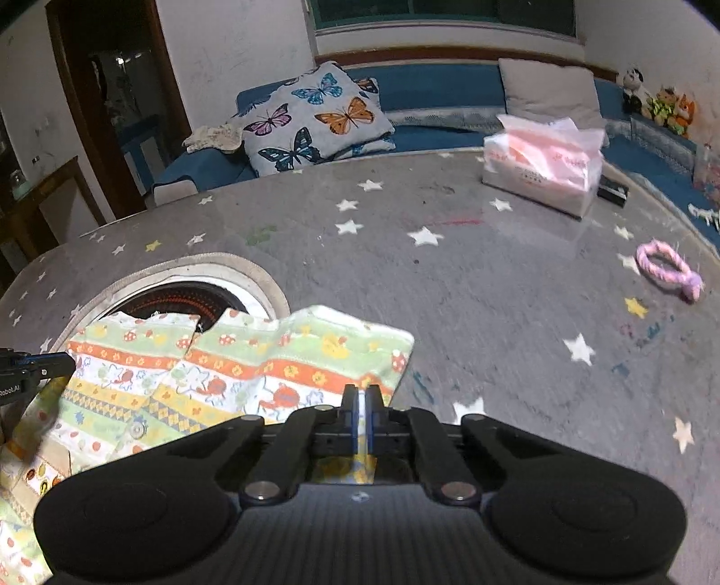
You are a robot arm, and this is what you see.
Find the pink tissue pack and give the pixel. [544, 167]
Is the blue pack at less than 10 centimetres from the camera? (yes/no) not found
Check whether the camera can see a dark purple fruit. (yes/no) no
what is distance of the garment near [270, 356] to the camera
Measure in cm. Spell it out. twenty centimetres
